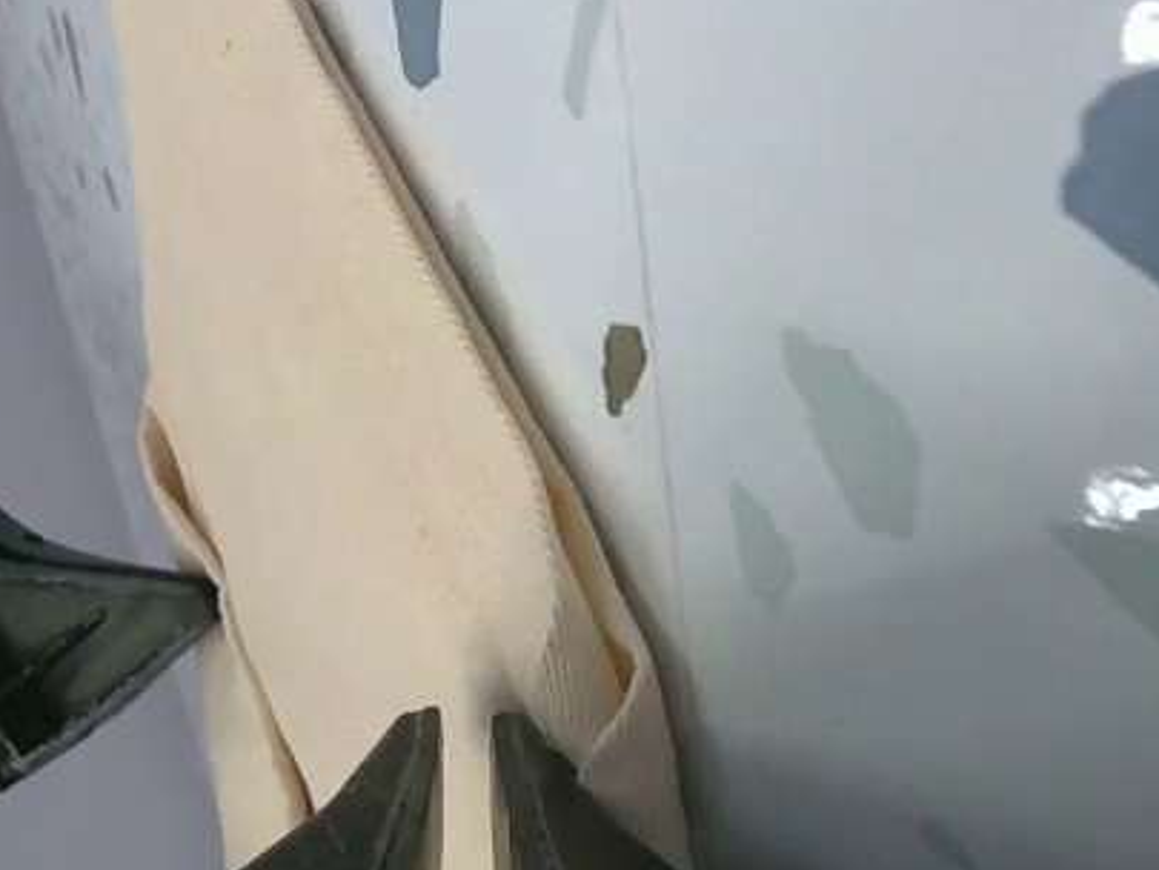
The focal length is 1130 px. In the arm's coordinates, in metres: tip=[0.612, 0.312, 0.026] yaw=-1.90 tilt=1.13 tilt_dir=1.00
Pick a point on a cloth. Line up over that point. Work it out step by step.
Cloth: at (350, 462)
Going straight down, the gripper lands at: (490, 723)
Offset right in the image: about -0.048 m
Offset up in the image: about 0.014 m
Image right, in the arm's axes = (cos(yaw), sin(yaw)) = (cos(-1.90), sin(-1.90)) = (-0.323, -0.946)
Image up, in the arm's axes = (-sin(yaw), cos(yaw)) = (0.946, -0.323)
Move = offset right * image right + offset up * image up = -0.048 * (-0.323, -0.946) + 0.014 * (0.946, -0.323) = (0.029, 0.041) m
New position = tip + move = (0.612, 0.312) + (0.029, 0.041) = (0.641, 0.353) m
Distance to move = sqrt(0.029^2 + 0.041^2) = 0.050 m
Already lined up (within 0.02 m)? 0.050 >= 0.02, so no
